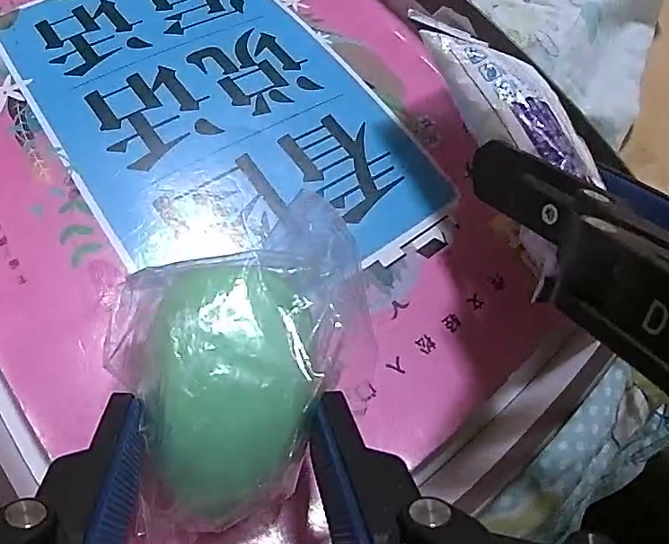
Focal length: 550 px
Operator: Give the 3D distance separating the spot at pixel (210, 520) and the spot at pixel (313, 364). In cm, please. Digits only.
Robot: 4.0
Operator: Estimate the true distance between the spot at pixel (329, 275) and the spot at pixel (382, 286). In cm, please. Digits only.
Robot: 5.4
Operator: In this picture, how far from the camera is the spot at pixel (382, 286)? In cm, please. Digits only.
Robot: 17.1
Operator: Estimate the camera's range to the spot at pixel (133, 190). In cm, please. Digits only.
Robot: 16.1
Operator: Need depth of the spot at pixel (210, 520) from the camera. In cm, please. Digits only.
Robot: 10.5
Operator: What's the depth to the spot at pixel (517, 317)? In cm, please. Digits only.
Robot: 18.2
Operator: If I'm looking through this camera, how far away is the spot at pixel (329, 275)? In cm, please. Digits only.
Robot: 12.0
